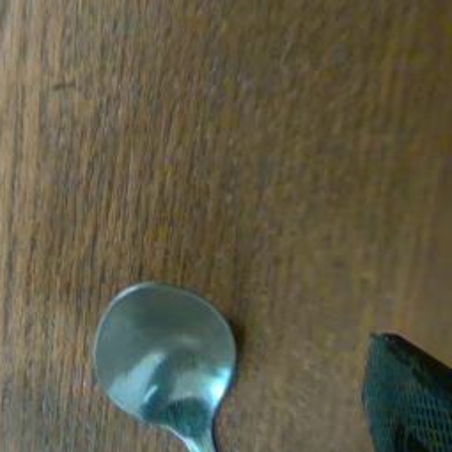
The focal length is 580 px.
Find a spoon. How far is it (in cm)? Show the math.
Location: (163, 337)
Endpoints: (95, 375), (230, 385)
Span in pixels = √((230 - 95)² + (385 - 375)²) = 135 px
Actual span ≈ 2.8 cm
Distance = focal length · actual span / span in pixels = 580 · 2.8 / 135 = 12.0 cm
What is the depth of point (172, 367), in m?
0.118
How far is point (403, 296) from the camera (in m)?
0.126
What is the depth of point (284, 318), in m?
0.124
